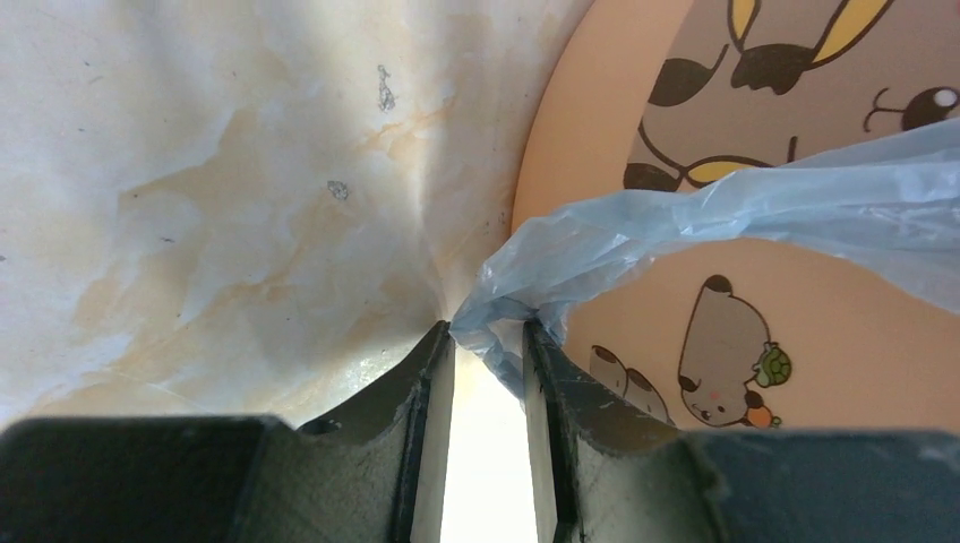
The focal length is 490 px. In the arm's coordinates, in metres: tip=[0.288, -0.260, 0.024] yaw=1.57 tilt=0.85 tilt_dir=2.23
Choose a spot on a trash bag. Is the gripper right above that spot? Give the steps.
Trash bag: pixel (862, 203)
Where the gripper would land: (488, 334)
Gap right in the picture ≈ 0.020 m
Gap up in the picture ≈ 0.052 m
Picture right, in the arm's axes = (cos(yaw), sin(yaw)) = (cos(1.57), sin(1.57)) = (0.001, 1.000)
Picture up, in the arm's axes = (-sin(yaw), cos(yaw)) = (-1.000, 0.001)
Move = gap right × picture right + gap up × picture up = 0.020 × (0.001, 1.000) + 0.052 × (-1.000, 0.001) = (-0.052, 0.020) m
New position = tip + move = (0.288, -0.260) + (-0.052, 0.020) = (0.236, -0.240) m
Distance to move = √((-0.052)² + 0.020²) = 0.056 m
Lined up (within 0.02 m)? 0.056 ≥ 0.02, so no
